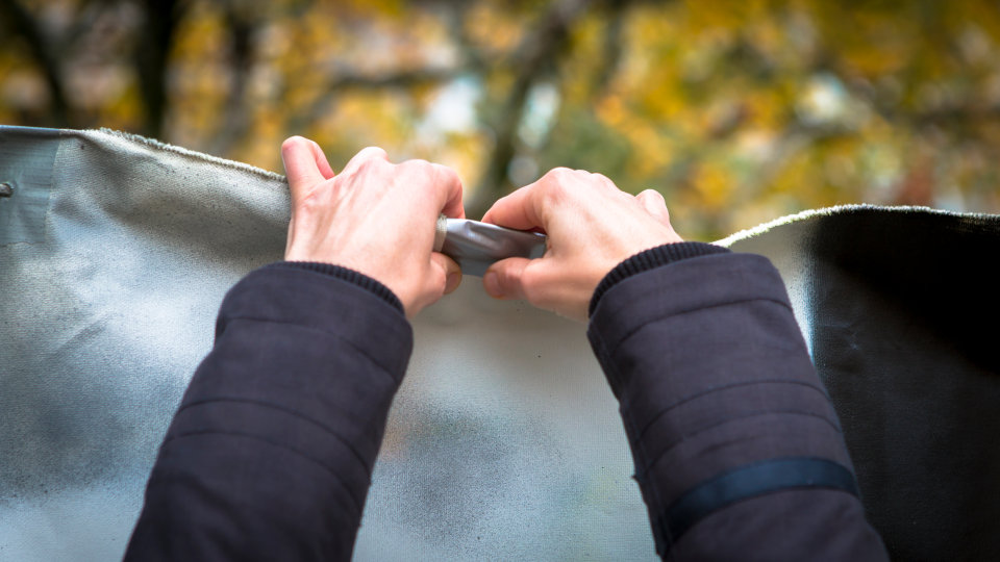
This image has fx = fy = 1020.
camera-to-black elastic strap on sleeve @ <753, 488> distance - 52.3 centimeters.
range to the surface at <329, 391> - 54.3 centimeters.
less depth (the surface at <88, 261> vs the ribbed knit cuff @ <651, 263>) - The ribbed knit cuff @ <651, 263>.
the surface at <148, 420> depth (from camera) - 69.2 centimeters.
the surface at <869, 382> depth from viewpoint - 72.2 centimeters.
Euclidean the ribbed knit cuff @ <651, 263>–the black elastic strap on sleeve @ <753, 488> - 14.7 centimeters.
